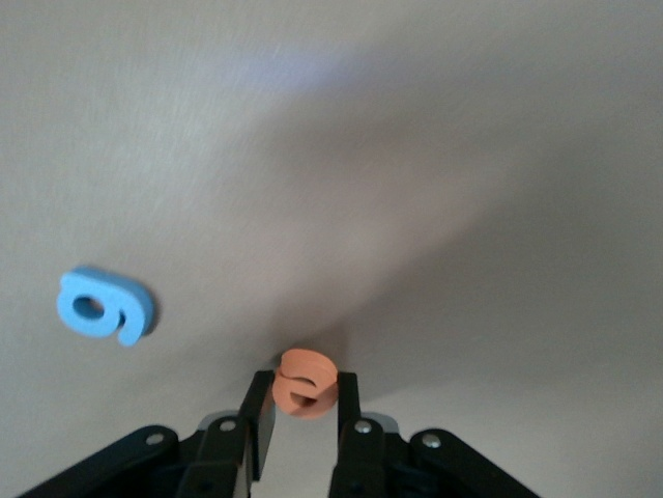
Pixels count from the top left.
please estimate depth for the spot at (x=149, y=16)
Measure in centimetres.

12.7 centimetres

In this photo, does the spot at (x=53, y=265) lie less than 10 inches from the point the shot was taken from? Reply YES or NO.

YES

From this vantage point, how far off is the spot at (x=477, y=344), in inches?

6.3 inches

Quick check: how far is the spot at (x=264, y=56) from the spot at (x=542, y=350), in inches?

6.0 inches

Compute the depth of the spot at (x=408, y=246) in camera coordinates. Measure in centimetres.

14.9 centimetres

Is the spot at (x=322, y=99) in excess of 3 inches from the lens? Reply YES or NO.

YES

